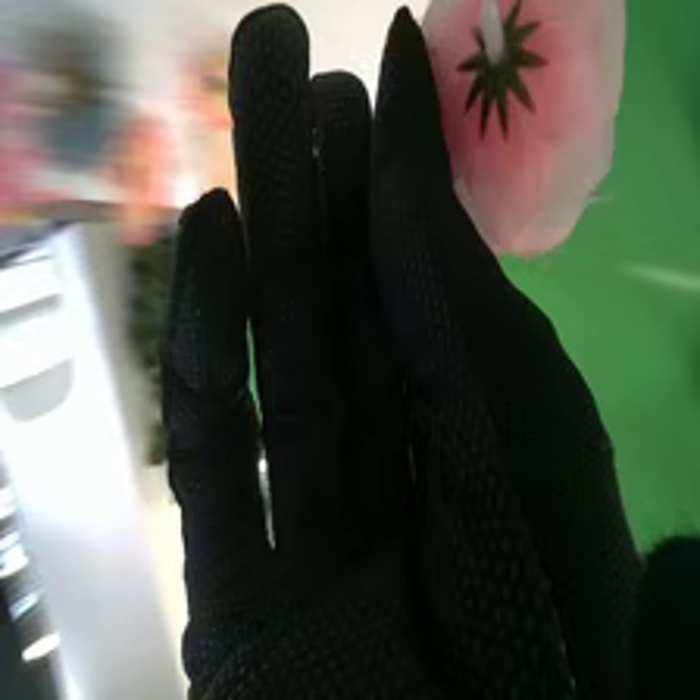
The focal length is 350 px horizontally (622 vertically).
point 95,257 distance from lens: 2.59 metres
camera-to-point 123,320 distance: 2.71 metres
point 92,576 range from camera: 2.66 metres
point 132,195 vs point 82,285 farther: point 82,285
